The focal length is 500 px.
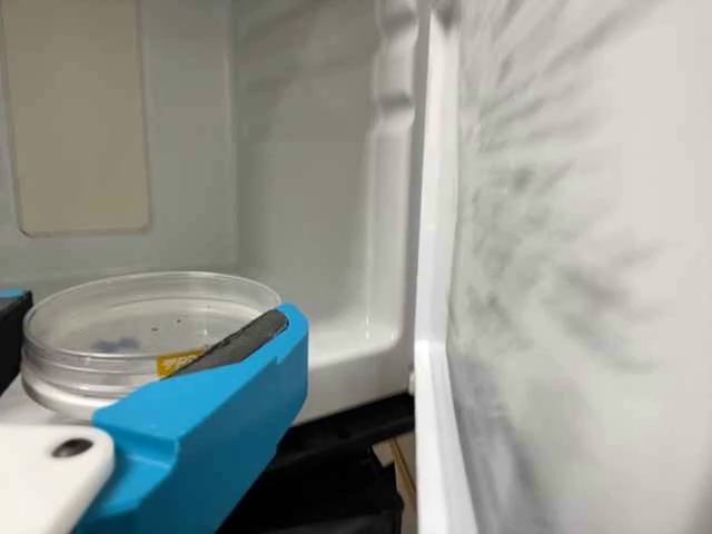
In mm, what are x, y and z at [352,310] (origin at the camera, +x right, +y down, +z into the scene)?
(-2, 30, 336)

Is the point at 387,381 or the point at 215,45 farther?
the point at 215,45

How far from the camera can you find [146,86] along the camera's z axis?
1.474 ft

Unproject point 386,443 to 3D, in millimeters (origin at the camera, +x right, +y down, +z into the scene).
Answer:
(18, 102, 291)

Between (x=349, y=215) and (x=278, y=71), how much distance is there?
0.157 metres

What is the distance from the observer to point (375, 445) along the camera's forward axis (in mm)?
287

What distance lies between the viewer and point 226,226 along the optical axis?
20.06 inches

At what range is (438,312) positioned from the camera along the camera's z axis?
266 mm

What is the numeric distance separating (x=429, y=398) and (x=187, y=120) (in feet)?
1.222

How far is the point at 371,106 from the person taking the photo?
1.001ft

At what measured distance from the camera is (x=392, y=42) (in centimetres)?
28.3

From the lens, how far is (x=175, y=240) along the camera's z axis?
0.490 metres

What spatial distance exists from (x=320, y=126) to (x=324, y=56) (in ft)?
0.154

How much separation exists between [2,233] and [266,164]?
22.7 centimetres

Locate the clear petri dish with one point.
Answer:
(150,310)

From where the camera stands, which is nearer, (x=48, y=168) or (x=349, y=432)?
(x=349, y=432)

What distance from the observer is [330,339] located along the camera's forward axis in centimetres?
30.6
